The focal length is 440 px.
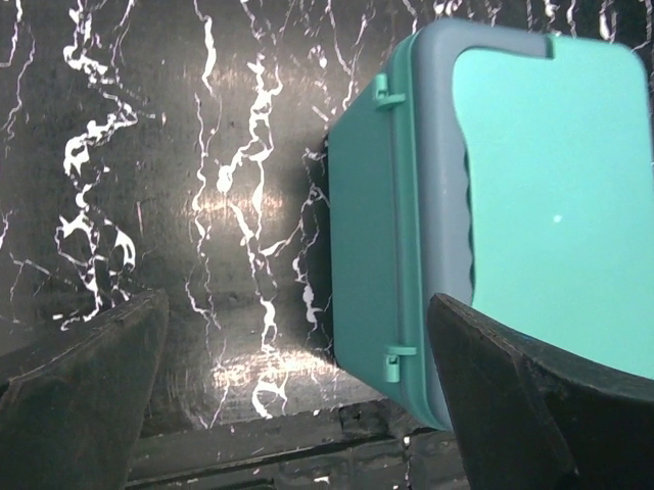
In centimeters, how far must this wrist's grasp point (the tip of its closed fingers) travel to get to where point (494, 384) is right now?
6.9

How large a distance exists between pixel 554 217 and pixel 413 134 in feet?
0.28

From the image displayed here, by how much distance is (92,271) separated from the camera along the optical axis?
301mm

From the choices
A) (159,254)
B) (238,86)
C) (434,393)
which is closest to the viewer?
(434,393)

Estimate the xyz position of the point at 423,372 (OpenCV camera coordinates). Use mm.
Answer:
(46, 61, 214)

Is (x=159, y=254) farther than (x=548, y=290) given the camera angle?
Yes

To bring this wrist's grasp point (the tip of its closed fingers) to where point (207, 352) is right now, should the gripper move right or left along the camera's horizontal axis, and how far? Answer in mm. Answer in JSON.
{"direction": "left", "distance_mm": 77}

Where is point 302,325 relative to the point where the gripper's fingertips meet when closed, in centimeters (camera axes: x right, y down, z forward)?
(-0.8, 4.4, 19.7)

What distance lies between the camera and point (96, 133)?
30.9 cm

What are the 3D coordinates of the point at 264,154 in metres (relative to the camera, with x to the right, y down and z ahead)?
(-0.050, -0.071, 0.347)

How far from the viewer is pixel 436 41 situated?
8.68 inches

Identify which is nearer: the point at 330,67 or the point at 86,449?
the point at 86,449

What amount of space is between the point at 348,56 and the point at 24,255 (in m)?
0.29

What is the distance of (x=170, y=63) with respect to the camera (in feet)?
1.08

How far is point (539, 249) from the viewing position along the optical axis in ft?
0.75

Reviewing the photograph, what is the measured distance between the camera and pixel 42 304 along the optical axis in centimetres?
28.9

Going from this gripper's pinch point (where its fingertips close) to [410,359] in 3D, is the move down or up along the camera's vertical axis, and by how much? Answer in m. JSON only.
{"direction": "down", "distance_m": 0.038}

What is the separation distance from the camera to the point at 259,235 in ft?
1.12

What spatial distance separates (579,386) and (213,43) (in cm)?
34.9

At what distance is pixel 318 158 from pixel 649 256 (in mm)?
229

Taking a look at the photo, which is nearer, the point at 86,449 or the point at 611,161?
the point at 86,449

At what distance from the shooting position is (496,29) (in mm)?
233

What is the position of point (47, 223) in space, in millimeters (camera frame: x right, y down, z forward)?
(-194, -15, 294)

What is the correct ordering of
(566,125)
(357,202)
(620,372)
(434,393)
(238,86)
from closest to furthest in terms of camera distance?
(620,372) → (434,393) → (566,125) → (357,202) → (238,86)

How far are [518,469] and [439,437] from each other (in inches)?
12.44

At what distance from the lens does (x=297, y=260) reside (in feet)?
1.14

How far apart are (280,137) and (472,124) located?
171 mm
